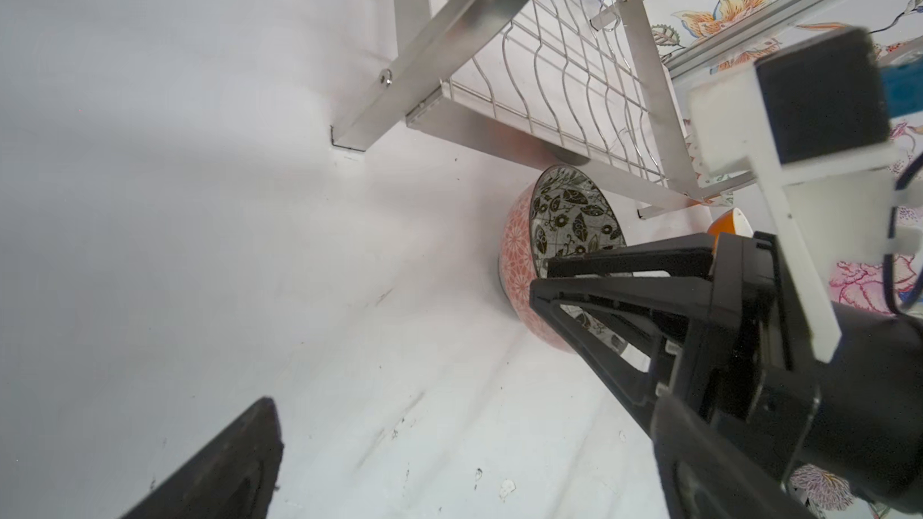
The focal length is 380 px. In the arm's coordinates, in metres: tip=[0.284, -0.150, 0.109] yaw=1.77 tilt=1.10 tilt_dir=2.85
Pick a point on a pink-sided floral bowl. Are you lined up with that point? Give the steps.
Pink-sided floral bowl: pixel (562, 221)
Spot straight below the gripper: (310, 410)
Error right in the picture ≈ 0.139 m
Error up in the picture ≈ 0.108 m
Picture right, in the arm's axes = (cos(yaw), sin(yaw)) = (cos(1.77), sin(1.77)) = (-0.198, 0.980)
Picture up, in the arm's axes = (-sin(yaw), cos(yaw)) = (-0.980, -0.198)
Move = error right × picture right + error up × picture up = 0.139 × (-0.198, 0.980) + 0.108 × (-0.980, -0.198) = (-0.133, 0.115) m
Goal = tip + move = (0.284, -0.150) + (-0.133, 0.115) = (0.151, -0.035) m
Length of the move = √((-0.133)² + 0.115²) = 0.176 m
Lined up (within 0.02 m)? 0.176 ≥ 0.02, so no
